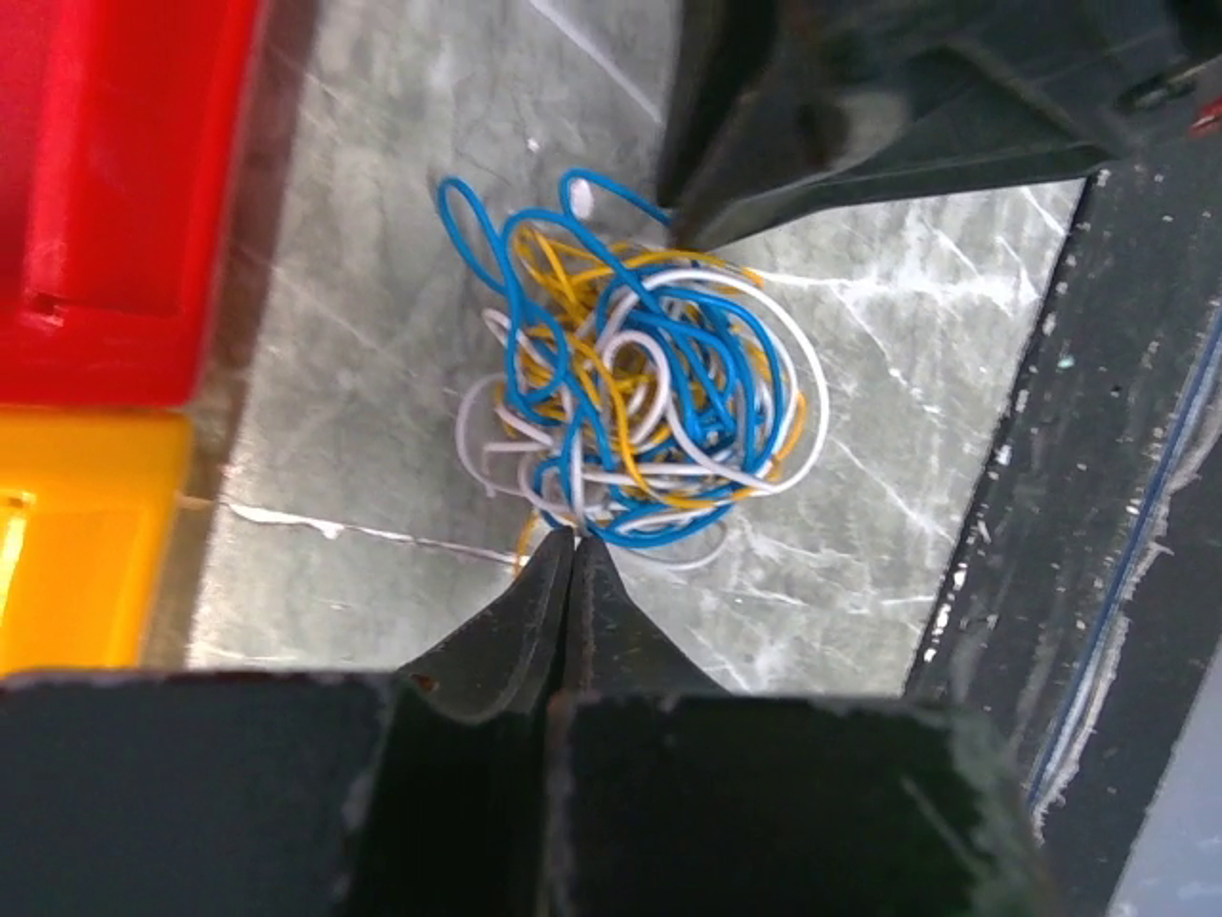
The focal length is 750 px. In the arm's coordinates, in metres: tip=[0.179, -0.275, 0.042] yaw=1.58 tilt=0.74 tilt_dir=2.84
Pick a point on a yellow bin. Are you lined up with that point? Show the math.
Yellow bin: pixel (90, 482)
Where the gripper would land, going straight down: (548, 511)
Offset right in the picture ≈ -0.080 m
Offset up in the picture ≈ 0.020 m
Picture right, in the arm's axes = (cos(yaw), sin(yaw)) = (cos(1.58), sin(1.58)) = (-0.009, 1.000)
Picture up, in the arm's axes = (-sin(yaw), cos(yaw)) = (-1.000, -0.009)
Move = offset right × picture right + offset up × picture up = -0.080 × (-0.009, 1.000) + 0.020 × (-1.000, -0.009) = (-0.019, -0.080) m
Goal = tip + move = (0.179, -0.275) + (-0.019, -0.080) = (0.160, -0.355) m
Length of the move = √((-0.019)² + (-0.080)²) = 0.082 m
Lined up (within 0.02 m)? 0.082 ≥ 0.02, so no
